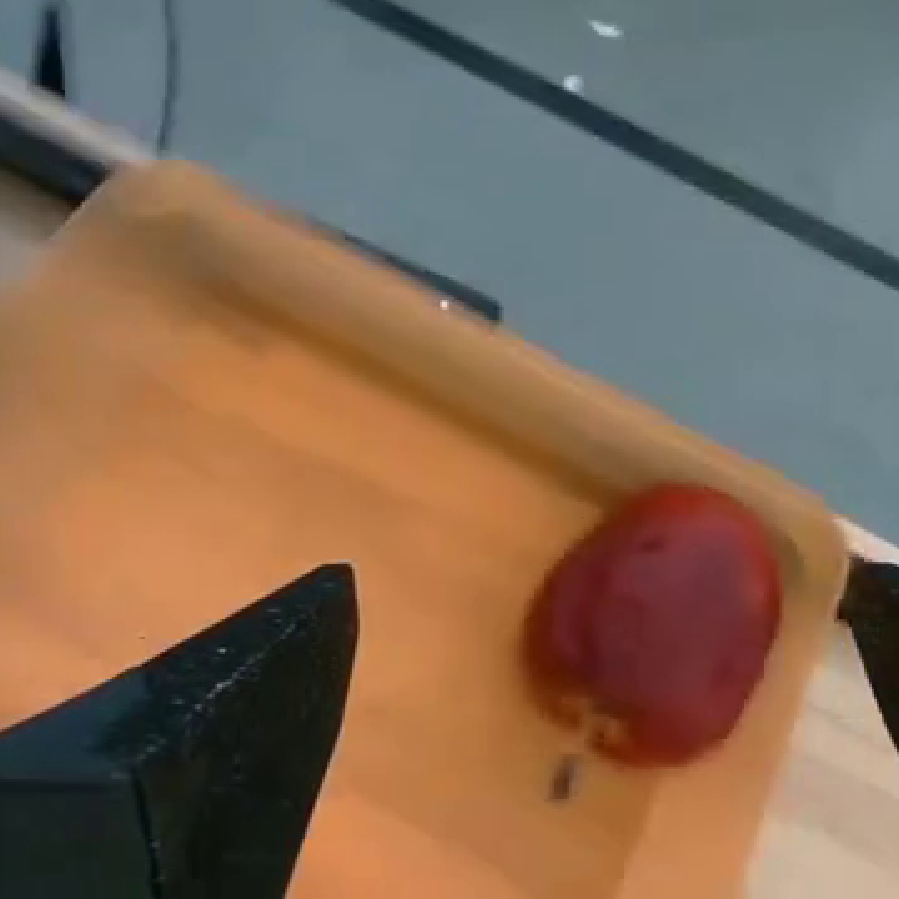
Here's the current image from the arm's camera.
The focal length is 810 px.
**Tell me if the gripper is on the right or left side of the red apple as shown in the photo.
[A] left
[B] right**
[A] left

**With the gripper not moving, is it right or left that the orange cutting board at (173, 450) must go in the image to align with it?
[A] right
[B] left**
[A] right

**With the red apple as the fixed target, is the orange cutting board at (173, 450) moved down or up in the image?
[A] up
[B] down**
[B] down

